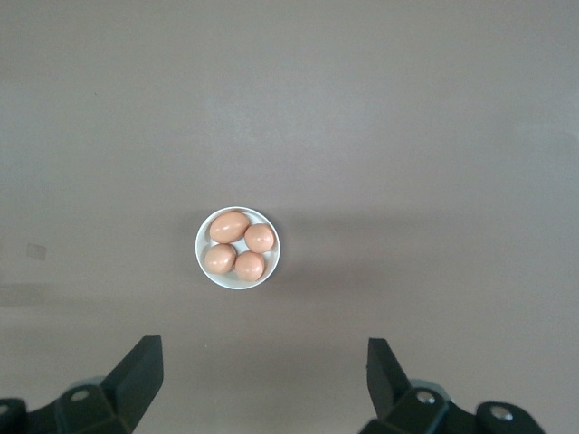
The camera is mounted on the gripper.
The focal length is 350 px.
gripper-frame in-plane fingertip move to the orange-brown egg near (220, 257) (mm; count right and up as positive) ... (-86, -32)
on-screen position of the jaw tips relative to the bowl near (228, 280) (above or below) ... below
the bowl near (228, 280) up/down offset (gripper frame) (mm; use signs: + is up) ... -68
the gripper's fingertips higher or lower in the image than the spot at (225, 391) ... higher
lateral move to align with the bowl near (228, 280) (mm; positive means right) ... -77
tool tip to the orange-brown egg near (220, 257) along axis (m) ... 0.326
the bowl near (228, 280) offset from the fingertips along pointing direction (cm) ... 33.2
